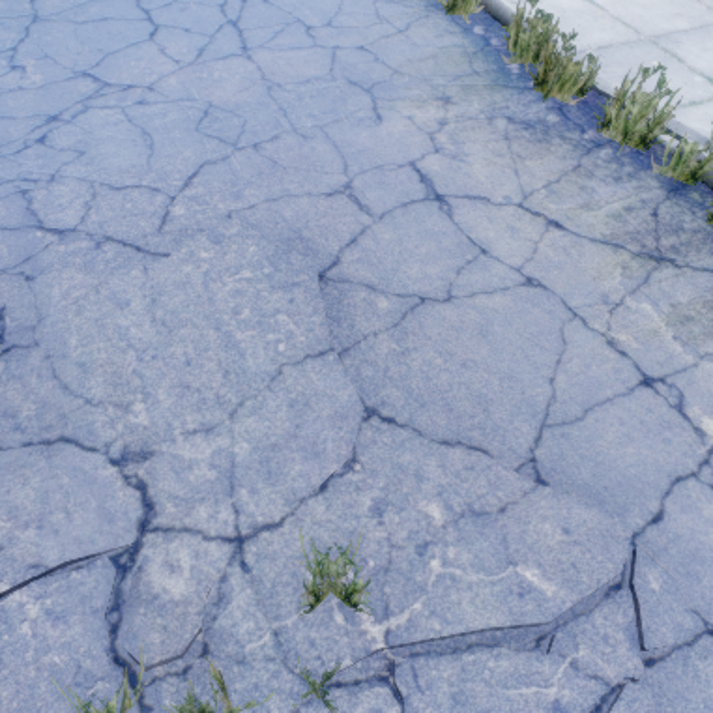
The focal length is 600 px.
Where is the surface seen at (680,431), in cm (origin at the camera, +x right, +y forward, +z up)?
(159, 322, -39)

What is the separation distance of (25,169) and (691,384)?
4297 mm

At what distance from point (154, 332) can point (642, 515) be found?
2.55 metres

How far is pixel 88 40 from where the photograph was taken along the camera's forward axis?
16.8 feet

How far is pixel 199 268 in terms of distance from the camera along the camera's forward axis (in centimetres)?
343

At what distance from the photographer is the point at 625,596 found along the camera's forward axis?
102 inches

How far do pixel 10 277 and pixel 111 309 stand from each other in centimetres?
71

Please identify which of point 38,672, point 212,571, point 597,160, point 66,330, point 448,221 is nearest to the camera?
point 38,672

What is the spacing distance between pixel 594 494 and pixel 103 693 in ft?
7.53

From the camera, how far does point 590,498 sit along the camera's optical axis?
2.90 metres

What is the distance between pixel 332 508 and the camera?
269 cm

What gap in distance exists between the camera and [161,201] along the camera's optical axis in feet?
12.8

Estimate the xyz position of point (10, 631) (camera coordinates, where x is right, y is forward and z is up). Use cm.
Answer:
(-134, 209, -107)

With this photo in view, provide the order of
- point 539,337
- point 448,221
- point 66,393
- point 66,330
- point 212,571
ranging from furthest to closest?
point 448,221
point 539,337
point 66,330
point 66,393
point 212,571

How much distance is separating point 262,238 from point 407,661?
2.42 m

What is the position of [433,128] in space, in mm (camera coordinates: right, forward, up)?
(530, 4736, 1678)

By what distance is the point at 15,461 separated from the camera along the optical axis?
8.51ft

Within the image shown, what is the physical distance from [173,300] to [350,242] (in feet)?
3.91

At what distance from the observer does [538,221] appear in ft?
13.6

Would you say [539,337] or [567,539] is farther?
[539,337]

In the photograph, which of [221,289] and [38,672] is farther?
[221,289]

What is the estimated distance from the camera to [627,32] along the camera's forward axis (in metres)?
6.00

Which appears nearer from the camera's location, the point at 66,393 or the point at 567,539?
the point at 567,539
